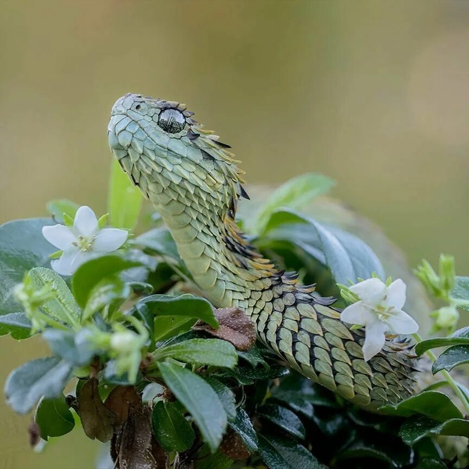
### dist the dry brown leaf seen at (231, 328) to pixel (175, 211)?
2.7 cm

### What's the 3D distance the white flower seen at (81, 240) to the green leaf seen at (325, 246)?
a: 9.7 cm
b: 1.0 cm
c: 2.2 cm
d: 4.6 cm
d

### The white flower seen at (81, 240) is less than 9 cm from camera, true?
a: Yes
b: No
b

